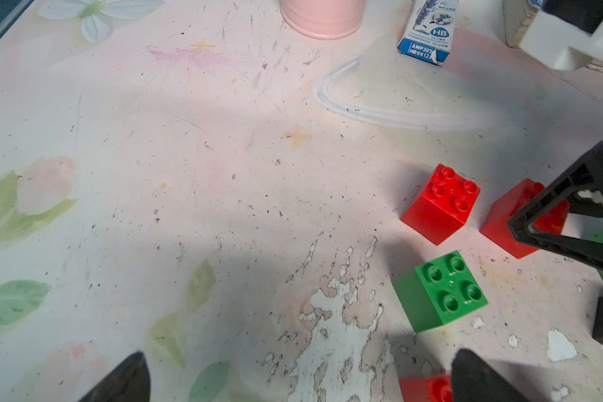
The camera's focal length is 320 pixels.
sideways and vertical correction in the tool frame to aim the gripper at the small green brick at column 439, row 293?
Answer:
8.0 cm to the right and 5.1 cm down
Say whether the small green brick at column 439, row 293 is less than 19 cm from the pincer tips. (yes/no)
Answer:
yes
